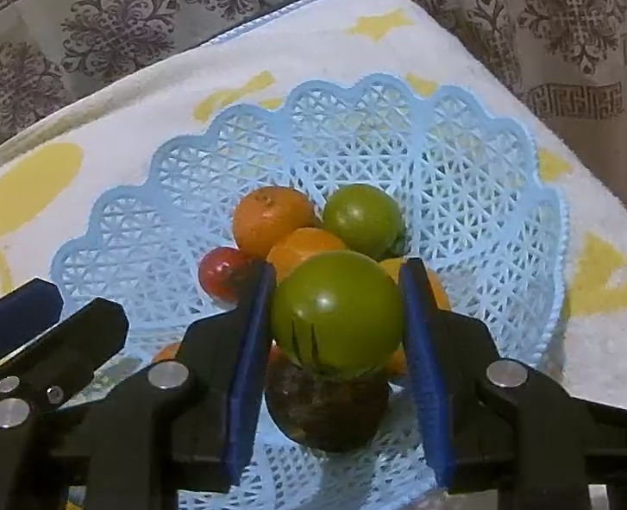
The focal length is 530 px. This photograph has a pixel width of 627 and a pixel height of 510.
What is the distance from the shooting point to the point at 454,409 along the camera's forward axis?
0.078m

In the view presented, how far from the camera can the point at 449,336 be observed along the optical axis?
95 mm

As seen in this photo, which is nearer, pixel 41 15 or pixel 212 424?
pixel 212 424

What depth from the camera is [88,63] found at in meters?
0.530

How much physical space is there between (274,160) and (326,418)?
0.147m

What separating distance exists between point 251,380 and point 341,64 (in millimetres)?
299

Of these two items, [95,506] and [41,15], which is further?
[41,15]

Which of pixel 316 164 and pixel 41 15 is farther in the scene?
pixel 41 15

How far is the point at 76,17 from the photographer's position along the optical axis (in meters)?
0.487

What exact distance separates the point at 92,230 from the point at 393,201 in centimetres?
14.4

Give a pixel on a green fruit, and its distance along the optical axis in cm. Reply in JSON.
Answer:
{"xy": [335, 311], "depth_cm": 10.7}

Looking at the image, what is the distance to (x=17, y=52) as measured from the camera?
0.510 metres

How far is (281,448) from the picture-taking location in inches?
7.54

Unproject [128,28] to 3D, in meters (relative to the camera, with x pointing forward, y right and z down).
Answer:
(0.514, -0.205, -0.238)

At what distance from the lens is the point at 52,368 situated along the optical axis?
13.3 centimetres

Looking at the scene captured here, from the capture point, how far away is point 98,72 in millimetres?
542

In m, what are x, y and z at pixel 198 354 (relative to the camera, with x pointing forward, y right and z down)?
(0.094, -0.020, 0.018)

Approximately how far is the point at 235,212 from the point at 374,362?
0.497 feet
